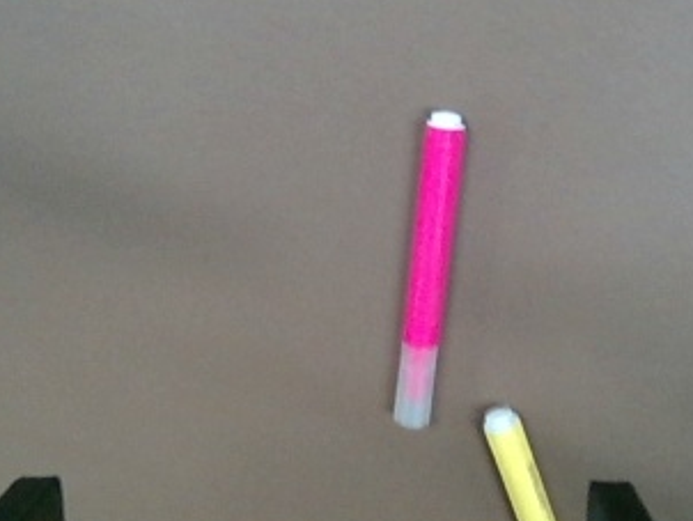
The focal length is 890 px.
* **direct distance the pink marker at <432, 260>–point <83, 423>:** 17 cm
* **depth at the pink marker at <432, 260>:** 36 cm
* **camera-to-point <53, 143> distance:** 38 cm
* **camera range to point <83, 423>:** 41 cm
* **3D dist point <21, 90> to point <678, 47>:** 27 cm
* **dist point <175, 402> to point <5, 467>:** 9 cm
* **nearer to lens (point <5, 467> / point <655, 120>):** point <655, 120>
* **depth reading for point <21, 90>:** 37 cm
